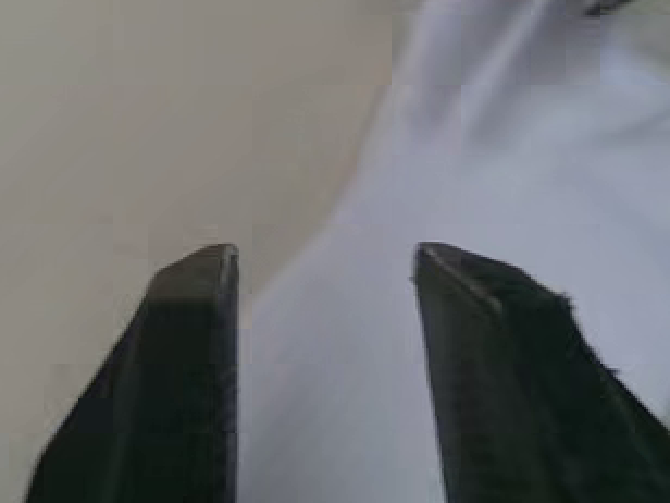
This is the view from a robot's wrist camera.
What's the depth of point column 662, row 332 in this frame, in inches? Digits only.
7.6
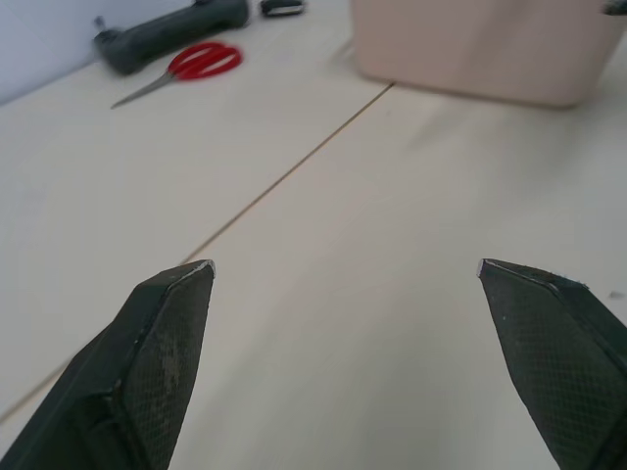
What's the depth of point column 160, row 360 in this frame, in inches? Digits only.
2.6
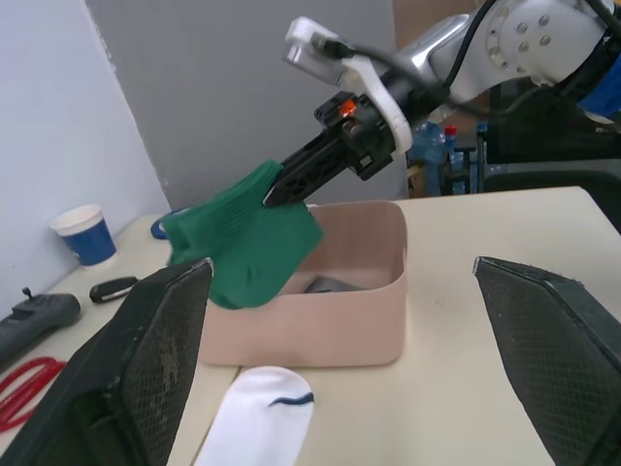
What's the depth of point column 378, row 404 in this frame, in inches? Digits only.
12.5
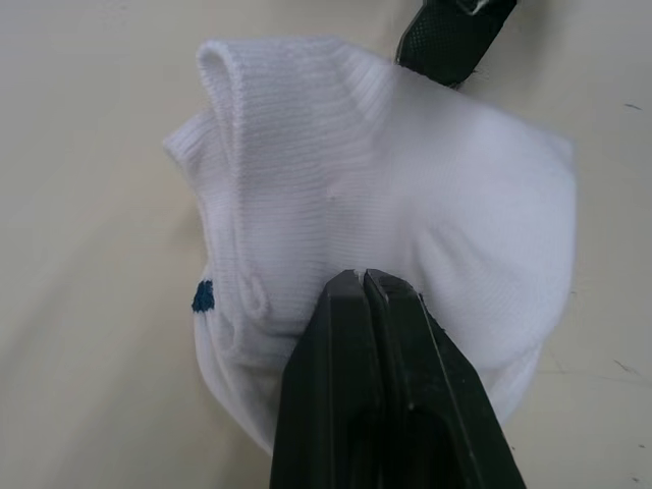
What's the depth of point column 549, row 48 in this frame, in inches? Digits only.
6.1
